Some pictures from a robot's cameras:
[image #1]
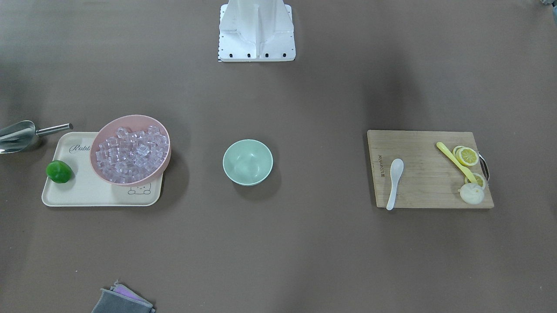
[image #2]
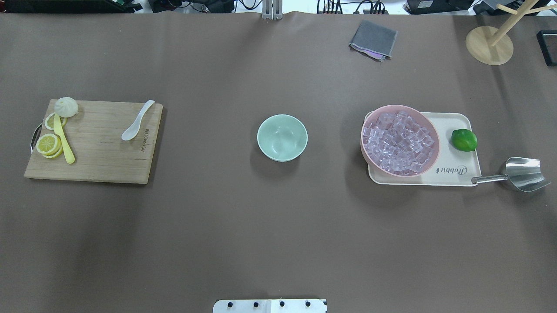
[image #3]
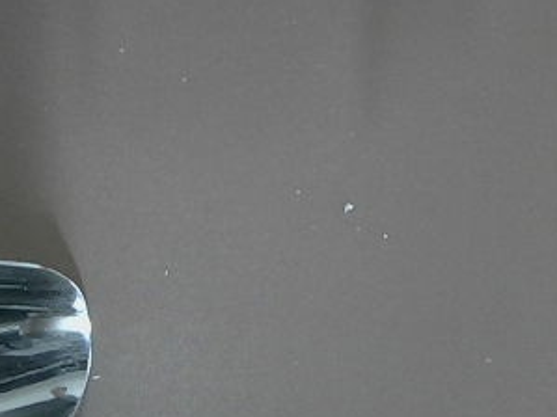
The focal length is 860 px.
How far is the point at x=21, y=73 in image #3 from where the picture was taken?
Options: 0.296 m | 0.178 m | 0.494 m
0.296 m
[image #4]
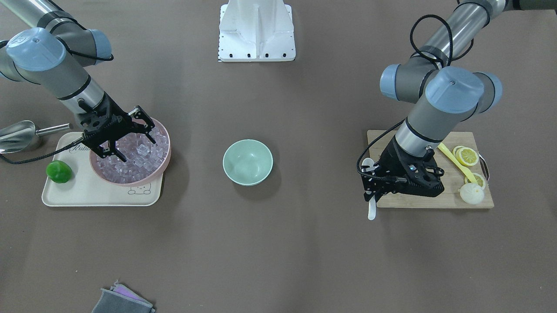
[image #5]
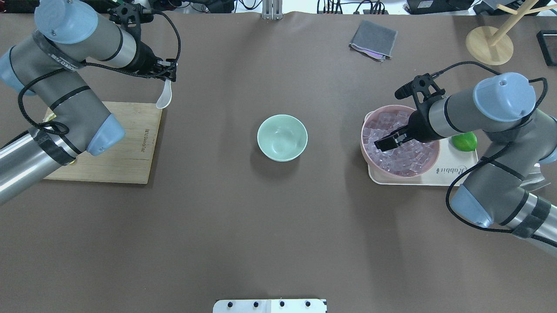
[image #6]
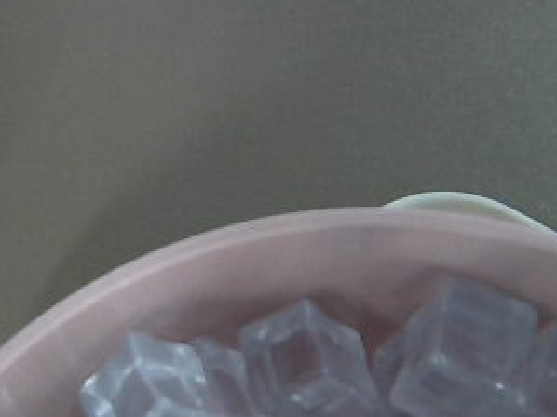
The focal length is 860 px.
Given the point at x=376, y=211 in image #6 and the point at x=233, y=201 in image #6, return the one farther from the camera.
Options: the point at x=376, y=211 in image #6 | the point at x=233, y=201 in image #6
the point at x=233, y=201 in image #6
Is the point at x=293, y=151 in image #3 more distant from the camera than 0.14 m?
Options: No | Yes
Yes
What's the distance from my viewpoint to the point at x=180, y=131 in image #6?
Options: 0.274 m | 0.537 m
0.274 m
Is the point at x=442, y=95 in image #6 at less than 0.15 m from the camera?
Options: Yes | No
No
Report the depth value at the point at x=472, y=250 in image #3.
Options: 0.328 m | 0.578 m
0.328 m
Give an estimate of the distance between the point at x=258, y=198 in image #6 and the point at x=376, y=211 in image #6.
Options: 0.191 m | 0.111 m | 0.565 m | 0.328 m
0.111 m
